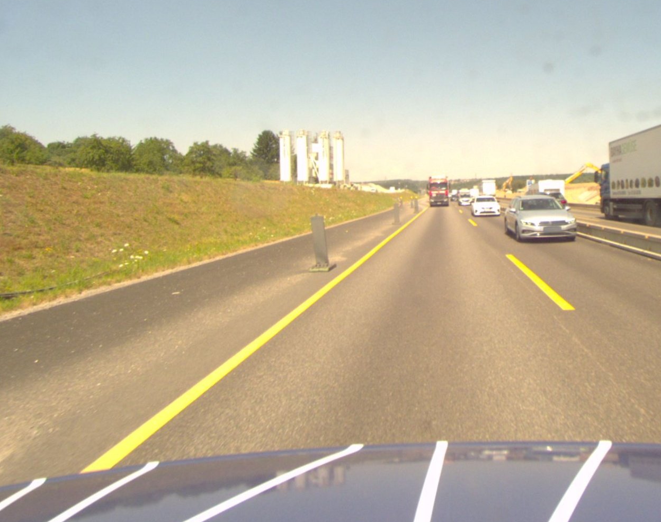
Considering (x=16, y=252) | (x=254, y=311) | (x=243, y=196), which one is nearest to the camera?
(x=254, y=311)

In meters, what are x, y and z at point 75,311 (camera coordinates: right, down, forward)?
(-3.99, 0.73, 9.32)

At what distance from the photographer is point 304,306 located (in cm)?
812

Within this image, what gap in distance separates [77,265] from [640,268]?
13.9 metres

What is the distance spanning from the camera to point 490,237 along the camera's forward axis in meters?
17.4

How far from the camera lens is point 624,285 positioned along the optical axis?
7.66 meters

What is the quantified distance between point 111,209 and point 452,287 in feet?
49.0

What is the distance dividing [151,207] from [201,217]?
9.26 ft

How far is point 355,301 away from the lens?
814 cm

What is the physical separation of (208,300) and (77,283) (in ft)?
12.7

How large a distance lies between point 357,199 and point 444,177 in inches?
472

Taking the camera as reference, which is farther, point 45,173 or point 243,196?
point 243,196

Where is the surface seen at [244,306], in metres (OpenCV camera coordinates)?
(-1.23, 0.69, 8.41)

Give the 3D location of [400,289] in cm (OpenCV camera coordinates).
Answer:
(135, 51, 880)

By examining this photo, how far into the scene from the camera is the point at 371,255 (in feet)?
45.8

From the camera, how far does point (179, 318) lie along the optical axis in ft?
26.4

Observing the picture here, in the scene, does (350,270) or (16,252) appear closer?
(350,270)

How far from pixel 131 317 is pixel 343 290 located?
3.29 m

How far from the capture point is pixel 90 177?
69.7 ft

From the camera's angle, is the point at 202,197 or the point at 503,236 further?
the point at 202,197

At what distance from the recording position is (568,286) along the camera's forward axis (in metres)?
7.86

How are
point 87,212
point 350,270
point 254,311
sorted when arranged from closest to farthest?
point 254,311 → point 350,270 → point 87,212

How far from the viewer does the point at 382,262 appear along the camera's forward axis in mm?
12550
